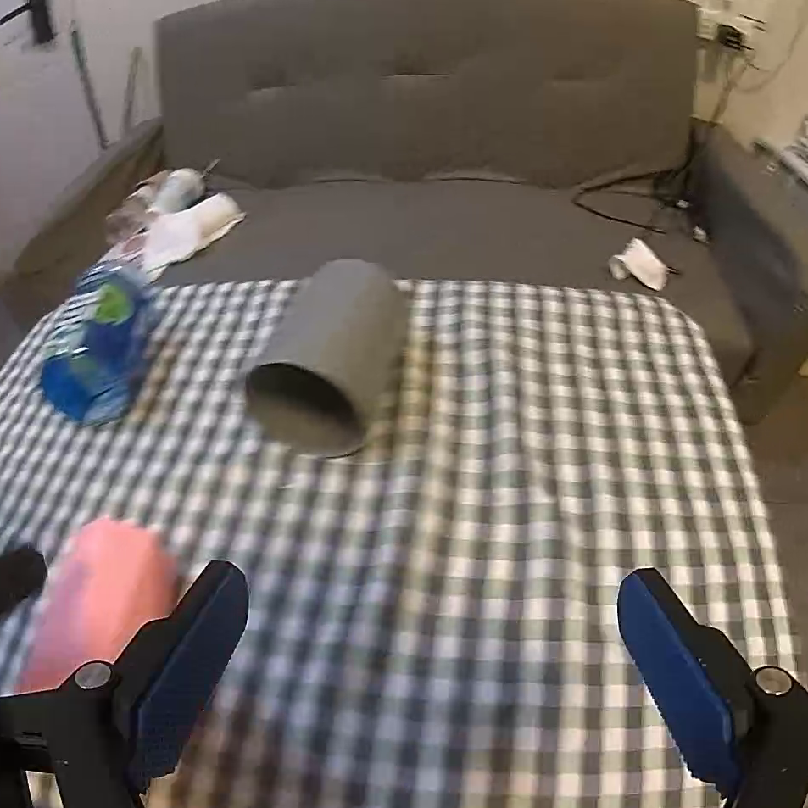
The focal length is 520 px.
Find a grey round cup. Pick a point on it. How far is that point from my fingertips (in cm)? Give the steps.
Where the fingertips would meet: pixel (439, 571), depth ≈ 12.9 cm
Grey round cup: pixel (348, 375), depth ≈ 24.6 cm
Ahead = object depth - fingertip depth = 24.6 - 12.9 = 11.7 cm
Right of the fingertips ≈ -4.3 cm
Down from the fingertips ≈ -6.1 cm
Distance = sqrt(ahead^2 + right^2 + down^2) = sqrt(11.7^2 + (-4.3)^2 + (-6.1)^2) = 13.9 cm
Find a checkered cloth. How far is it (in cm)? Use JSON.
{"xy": [432, 731], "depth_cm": 19.1}
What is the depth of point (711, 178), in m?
0.814
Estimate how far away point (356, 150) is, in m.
0.973
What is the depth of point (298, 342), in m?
0.247
